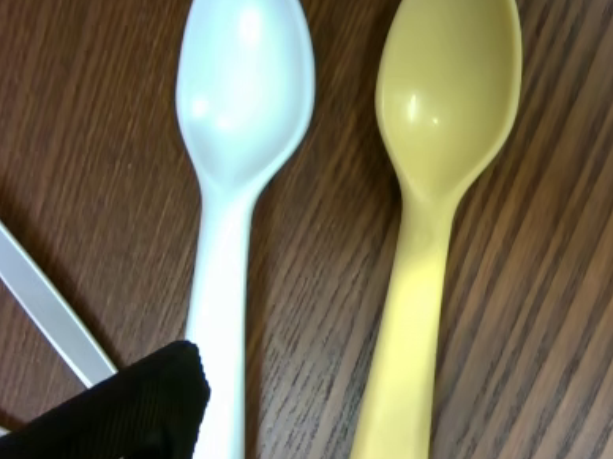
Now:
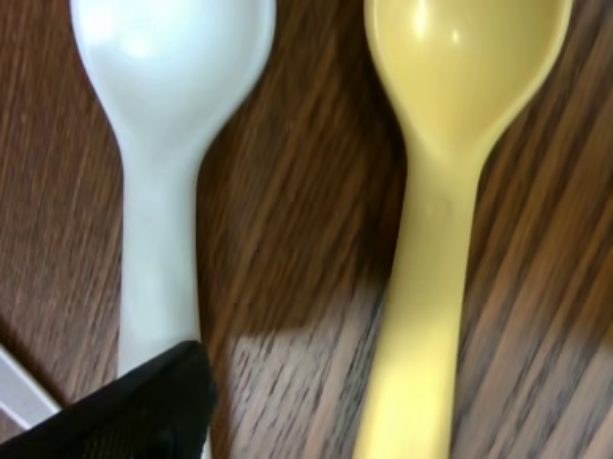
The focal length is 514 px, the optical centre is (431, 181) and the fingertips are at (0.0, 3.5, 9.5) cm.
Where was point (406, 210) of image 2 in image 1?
[400, 239]
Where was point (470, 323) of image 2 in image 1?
[448, 332]
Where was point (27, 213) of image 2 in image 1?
[123, 236]
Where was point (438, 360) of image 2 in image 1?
[422, 360]
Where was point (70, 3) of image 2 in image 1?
[171, 88]
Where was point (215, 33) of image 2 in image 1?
[272, 112]
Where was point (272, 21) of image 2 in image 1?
[311, 103]
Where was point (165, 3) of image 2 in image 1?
[240, 91]
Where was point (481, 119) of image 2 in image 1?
[454, 175]
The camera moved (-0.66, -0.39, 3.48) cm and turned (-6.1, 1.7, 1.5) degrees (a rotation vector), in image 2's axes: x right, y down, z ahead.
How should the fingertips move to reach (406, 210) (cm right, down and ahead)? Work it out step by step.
Match in image 1: (400, 239)
Lens distortion: small
Corrected for the turn = (400, 239) rotated by (6.1, -1.7, -1.5) degrees = (386, 185)
Parallax in y = 185 - 210 = -25 px
Pixels from centre = 185 - 181 = 4 px
Depth = (focal length · move down - pixels from centre · move ahead) / parallax = (514 · (-0.39) - 4 · 3.48) / (-25) = (-200.46 - 13.92) / (-25) = -214.38 / (-25) = 8.6 cm
Right of the camera = (x - centre x) · depth / focal length = (406 - 431) · 8.6 / 514 = -0.4 cm
Down from the camera = (y - centre y) · depth / focal length = (210 - 181) · 8.6 / 514 = 0.5 cm
From the fingertips = (right, down, depth) - fingertips = (-0.4, 0.5, 8.6) - (0.0, 3.5, 9.5) = (-0.4, -3.0, -0.9) cm
If I closed now, would that point be between the fingertips? no
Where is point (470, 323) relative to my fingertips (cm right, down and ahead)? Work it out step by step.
Match in image 1: (448, 332)
Lens distortion: small
Corrected for the turn = (448, 332) rotated by (6.1, -1.7, -1.5) degrees = (436, 274)
Parallax in y = 274 - 323 = -49 px
Pixels from centre = 274 - 181 = 93 px
Depth = (focal length · move down - pixels from centre · move ahead) / parallax = (514 · (-0.39) - 93 · 3.48) / (-49) = (-200.46 - 323.64) / (-49) = -524.1 / (-49) = 10.7 cm
Right of the camera = (x - centre x) · depth / focal length = (470 - 431) · 10.7 / 514 = 0.8 cm
Down from the camera = (y - centre y) · depth / focal length = (323 - 181) · 10.7 / 514 = 3.0 cm
From the fingertips = (right, down, depth) - fingertips = (0.8, 3.0, 10.7) - (0.0, 3.5, 9.5) = (0.8, -0.5, 1.2) cm
If I closed now, would that point be between the fingertips? maybe
